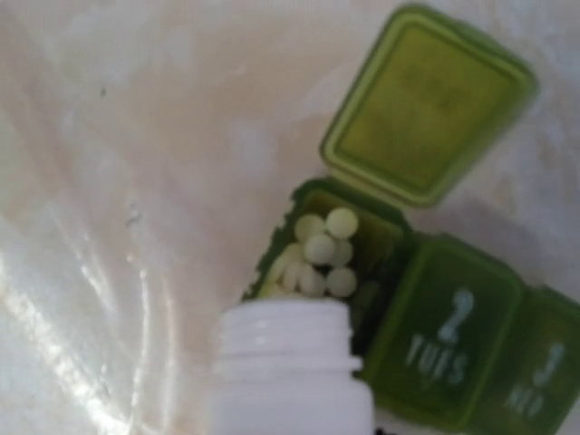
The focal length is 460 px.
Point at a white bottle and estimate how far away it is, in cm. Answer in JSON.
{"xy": [285, 366], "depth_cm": 7.8}
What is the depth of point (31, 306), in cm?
12.2
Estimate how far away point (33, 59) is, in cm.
12.2
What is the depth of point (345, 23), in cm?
12.4
